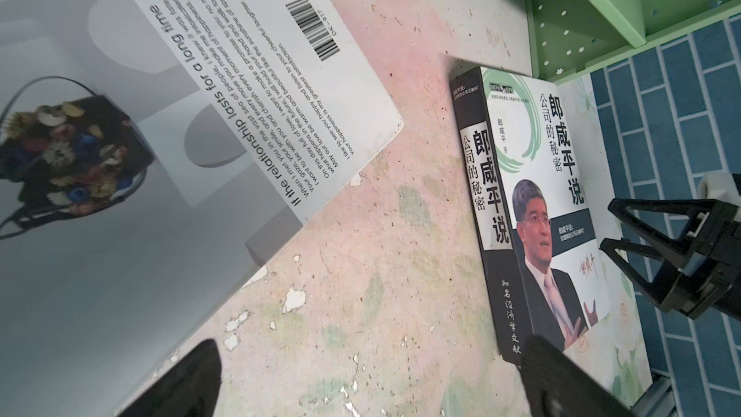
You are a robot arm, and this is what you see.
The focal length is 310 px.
how far forward must the claw go to be level with the book at (169, 105)
Reply in plain English. Moving straight along its axis, the tool tip reaches the level of the book at (169, 105) after 3.4 inches.
Would the gripper have to move left or right to meet the book at (169, 105)? Reply in plain English. To center on the book at (169, 105), the arm must translate left.
Up or down from the gripper's aim in the wrist cam: how far to the book at (169, 105)? Reply in plain English. In the gripper frame, the vertical correction needed to align with the book at (169, 105) is 1.9 inches up.
